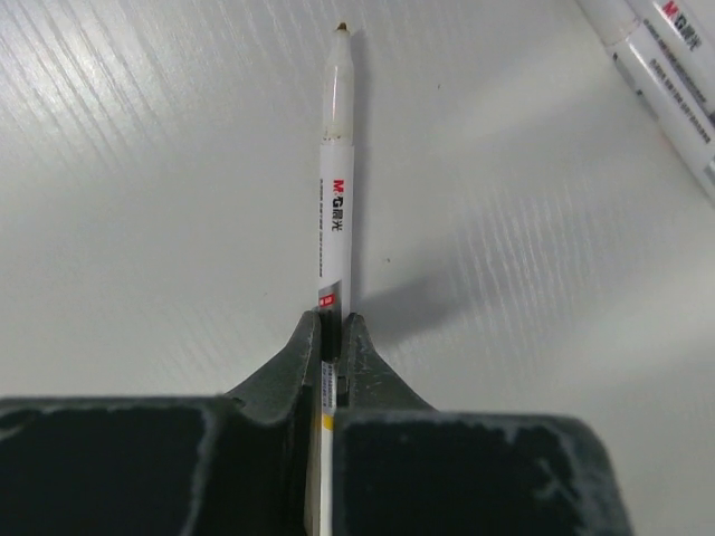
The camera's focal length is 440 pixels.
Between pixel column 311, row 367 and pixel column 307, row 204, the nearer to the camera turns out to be pixel column 311, row 367.
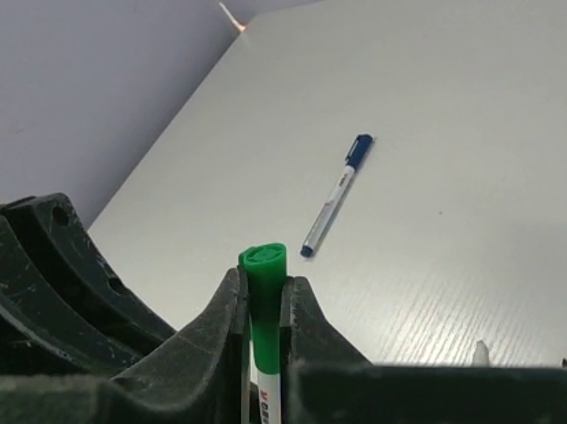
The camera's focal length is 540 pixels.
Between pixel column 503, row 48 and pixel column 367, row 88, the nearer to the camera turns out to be pixel column 503, row 48.
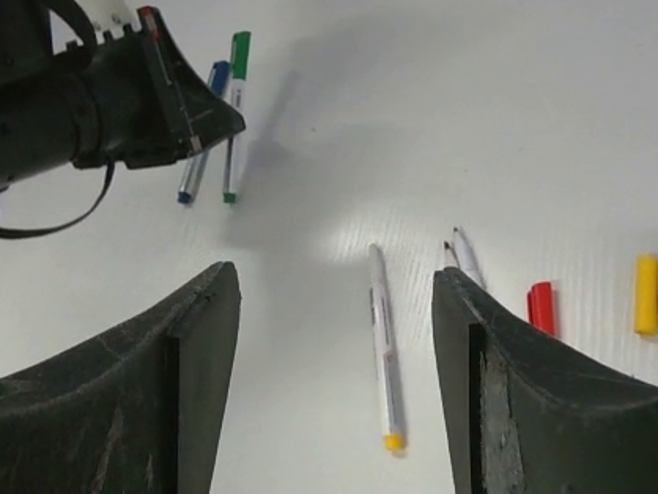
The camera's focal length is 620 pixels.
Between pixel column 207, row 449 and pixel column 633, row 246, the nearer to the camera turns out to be pixel column 207, row 449.
